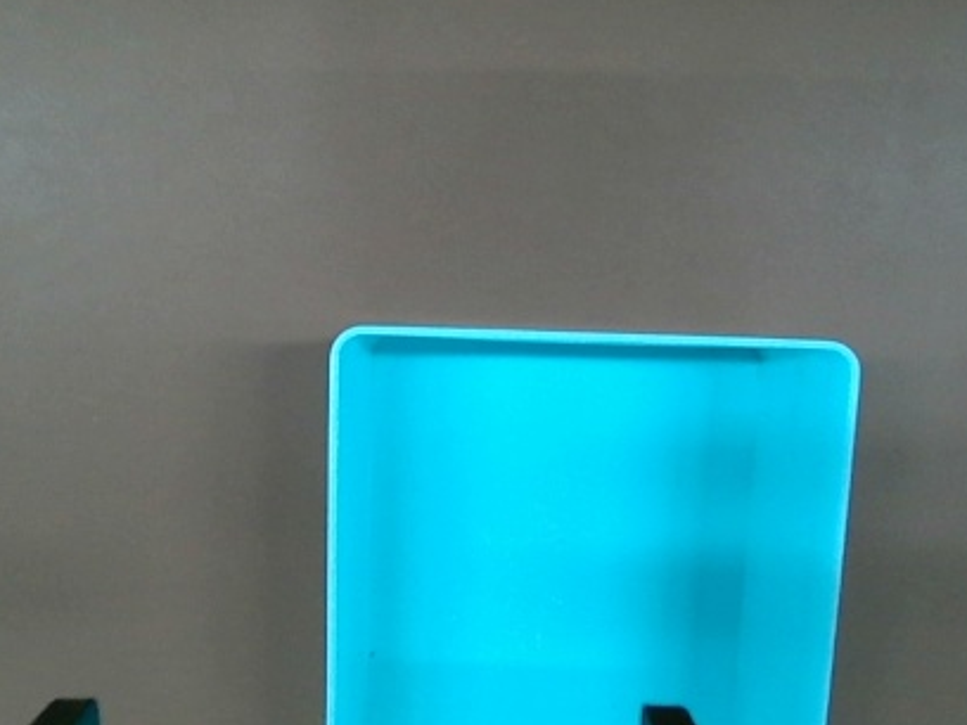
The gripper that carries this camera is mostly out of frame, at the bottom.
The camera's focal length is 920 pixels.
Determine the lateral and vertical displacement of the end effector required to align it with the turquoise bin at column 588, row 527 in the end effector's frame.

right: 3.9 inches / down: 2.4 inches

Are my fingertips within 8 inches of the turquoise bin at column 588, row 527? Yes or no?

no

